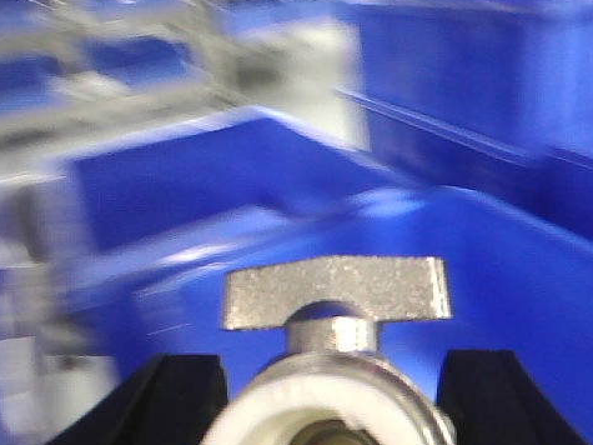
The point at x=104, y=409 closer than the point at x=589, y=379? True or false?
true
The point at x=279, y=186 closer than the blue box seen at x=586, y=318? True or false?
false
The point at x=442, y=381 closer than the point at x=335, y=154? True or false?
true
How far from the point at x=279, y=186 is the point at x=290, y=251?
44.5 centimeters
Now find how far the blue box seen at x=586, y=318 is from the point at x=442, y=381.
42.7 centimeters
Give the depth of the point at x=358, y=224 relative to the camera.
59.0 centimeters
